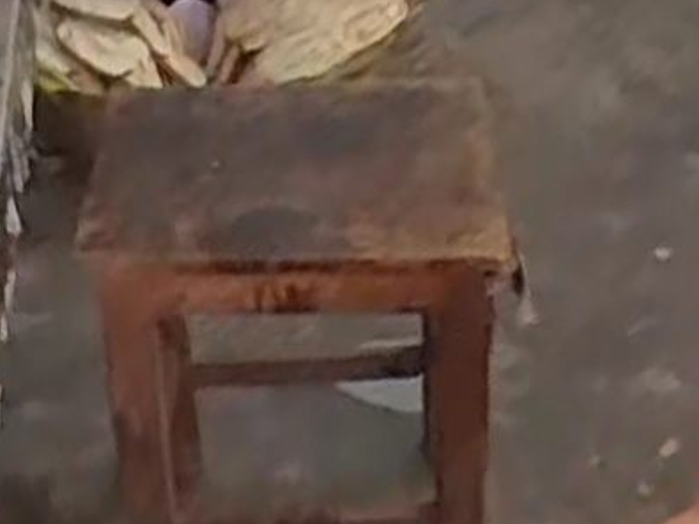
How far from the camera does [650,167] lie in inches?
73.18

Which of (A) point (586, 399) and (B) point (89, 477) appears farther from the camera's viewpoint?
(A) point (586, 399)

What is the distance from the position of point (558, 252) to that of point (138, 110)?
28.49 inches

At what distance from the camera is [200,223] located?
1.004 meters

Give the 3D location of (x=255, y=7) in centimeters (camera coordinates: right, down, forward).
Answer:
(-12.1, -32.4, 179.6)

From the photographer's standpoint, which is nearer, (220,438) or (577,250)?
(220,438)

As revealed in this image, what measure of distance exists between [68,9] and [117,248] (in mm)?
711

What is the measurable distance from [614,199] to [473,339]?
764 mm

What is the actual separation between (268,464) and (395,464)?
0.149 meters

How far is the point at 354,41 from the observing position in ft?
5.786

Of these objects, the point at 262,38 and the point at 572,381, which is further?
the point at 262,38

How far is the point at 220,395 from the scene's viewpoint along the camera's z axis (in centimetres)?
137.3

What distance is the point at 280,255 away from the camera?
99.5 cm

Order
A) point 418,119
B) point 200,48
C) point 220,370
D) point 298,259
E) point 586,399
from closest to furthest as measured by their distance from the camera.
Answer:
point 298,259 → point 418,119 → point 220,370 → point 586,399 → point 200,48

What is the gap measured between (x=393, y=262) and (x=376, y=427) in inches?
19.78

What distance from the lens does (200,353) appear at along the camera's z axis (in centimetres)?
131.9

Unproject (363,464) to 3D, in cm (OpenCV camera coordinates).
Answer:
(1.5, 21.8, 148.2)

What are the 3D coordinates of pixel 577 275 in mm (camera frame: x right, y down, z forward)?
(274, 17, 1680)

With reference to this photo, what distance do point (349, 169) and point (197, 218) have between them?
0.130 m

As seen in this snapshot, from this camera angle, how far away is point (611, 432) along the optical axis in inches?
59.25

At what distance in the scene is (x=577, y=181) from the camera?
1.798 metres

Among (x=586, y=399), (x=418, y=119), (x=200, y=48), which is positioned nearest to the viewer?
(x=418, y=119)

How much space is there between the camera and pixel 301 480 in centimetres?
145.3
